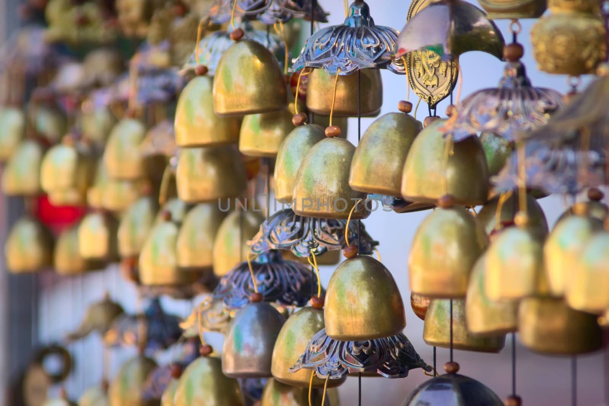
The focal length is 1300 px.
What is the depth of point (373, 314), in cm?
63.2
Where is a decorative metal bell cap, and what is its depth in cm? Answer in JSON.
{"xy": [308, 235], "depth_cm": 69.0}
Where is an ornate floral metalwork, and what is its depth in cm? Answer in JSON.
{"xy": [361, 357], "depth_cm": 65.3}
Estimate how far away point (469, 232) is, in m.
0.570
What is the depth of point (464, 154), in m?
0.586
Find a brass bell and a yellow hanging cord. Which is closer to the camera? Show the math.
Brass bell: pixel (444, 253), depth ≈ 56.8 cm
Yellow hanging cord: pixel (334, 95), depth ≈ 66.6 cm
Comparison: 56.8 < 66.6
Closer: brass bell
